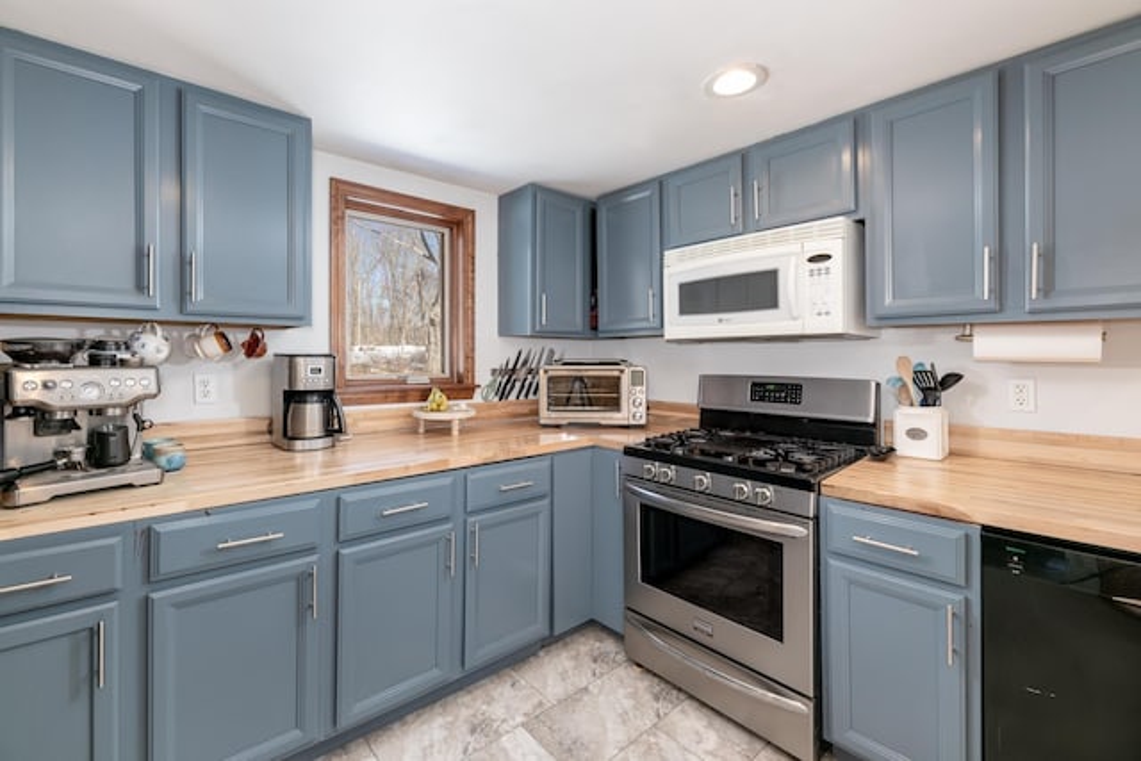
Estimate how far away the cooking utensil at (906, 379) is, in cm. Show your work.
Edges: (902, 355), (907, 406)
Actual span ~ 19.9 cm
Span in pixels = sqrt((907 - 902)**2 + (406 - 355)**2) = 51 px
Focal length ~ 520 px
Distance = focal length * actual span / span in pixels = 520 * 19.9 / 51 = 202.9 cm
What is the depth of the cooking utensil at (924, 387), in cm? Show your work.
Edges: (926, 369), (926, 406)
Actual span ~ 13.8 cm
Span in pixels = 406 - 369 = 37 px
Distance = focal length * actual span / span in pixels = 520 * 13.8 / 37 = 193.9 cm
